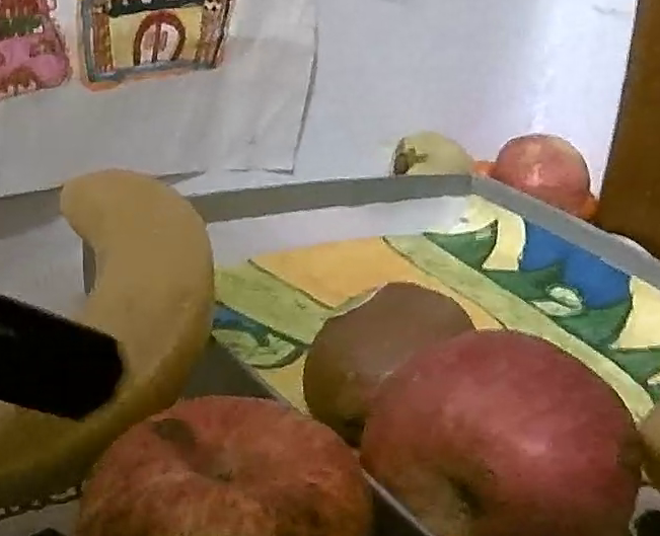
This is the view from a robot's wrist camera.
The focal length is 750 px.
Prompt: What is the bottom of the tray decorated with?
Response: It has a colourful painted-looking design with green, yellow, orange and blue shapes.

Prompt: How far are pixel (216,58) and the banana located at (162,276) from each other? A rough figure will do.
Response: 8 inches

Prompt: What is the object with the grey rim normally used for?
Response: It is a tray, normally used for carrying or serving food and drinks.

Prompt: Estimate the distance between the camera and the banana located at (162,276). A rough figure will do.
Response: 8 inches

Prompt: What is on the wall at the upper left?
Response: White paper with colourful drawings

